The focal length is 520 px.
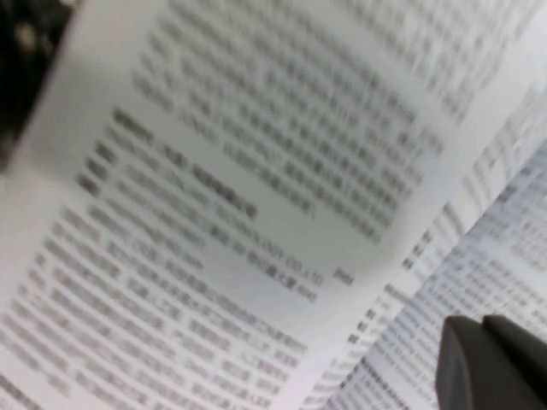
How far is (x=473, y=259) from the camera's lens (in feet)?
0.852

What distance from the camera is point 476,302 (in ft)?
0.836

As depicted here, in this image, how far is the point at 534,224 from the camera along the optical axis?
0.837 ft

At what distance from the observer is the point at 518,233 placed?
0.841ft

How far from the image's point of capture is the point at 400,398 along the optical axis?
25.7cm

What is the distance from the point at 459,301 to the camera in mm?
257

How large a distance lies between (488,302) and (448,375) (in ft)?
0.513

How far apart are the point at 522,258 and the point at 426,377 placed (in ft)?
0.244

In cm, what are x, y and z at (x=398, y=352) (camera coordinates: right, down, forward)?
(6.4, 6.8, 26.2)

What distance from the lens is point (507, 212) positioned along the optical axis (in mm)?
260

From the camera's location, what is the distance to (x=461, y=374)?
10.0 centimetres

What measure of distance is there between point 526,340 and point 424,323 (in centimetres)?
16.3

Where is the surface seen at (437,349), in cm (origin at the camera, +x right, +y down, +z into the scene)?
(8.1, 6.6, 25.6)

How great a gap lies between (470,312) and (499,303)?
0.046ft

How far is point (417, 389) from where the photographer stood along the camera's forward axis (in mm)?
255

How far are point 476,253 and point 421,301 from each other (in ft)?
0.119

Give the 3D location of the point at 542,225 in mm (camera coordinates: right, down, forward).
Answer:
(131, 4, 254)
